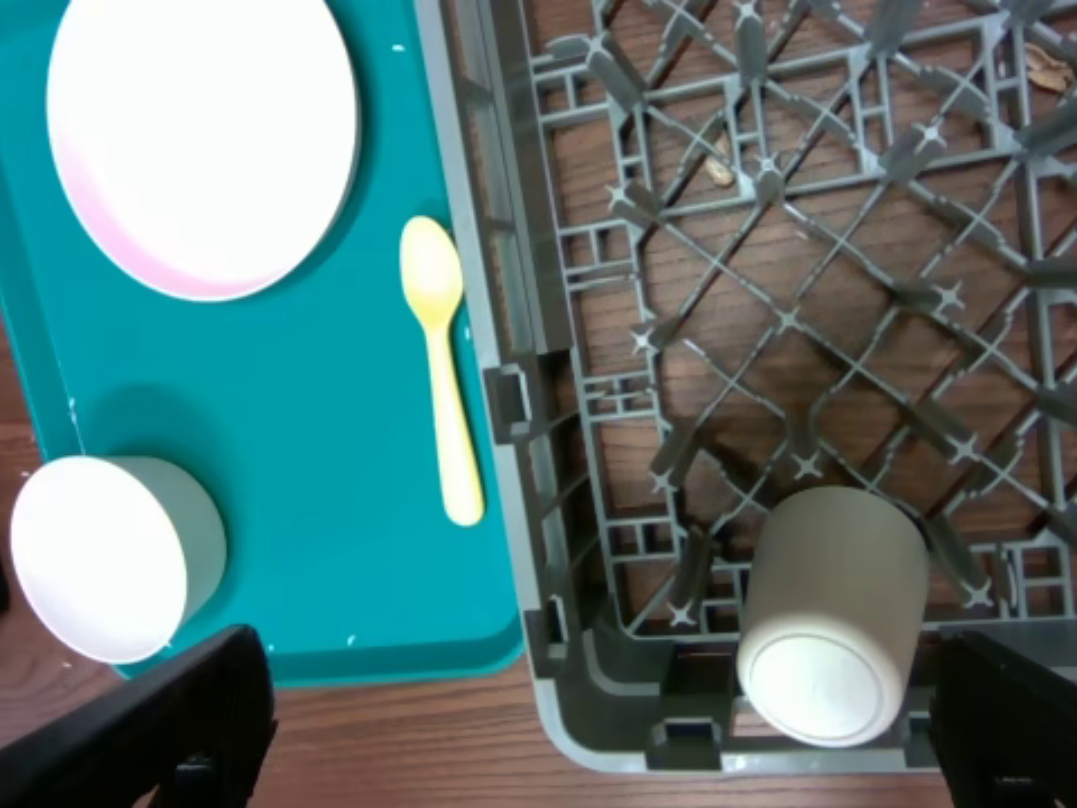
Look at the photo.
(1) For my lab report, what is the width of the small white cup at (x=120, y=537)? Report lengths in cm. Leave out the unit.
Solution: 11.6
(2) I want to know how far the teal tray at (x=263, y=389) is from the camera. Report lengths in cm. Leave out the unit.
Solution: 41.1
(3) What's the distance from my viewpoint to the small white cup at (x=120, y=537)? Report lengths in cm. Leave out the unit.
Solution: 40.1
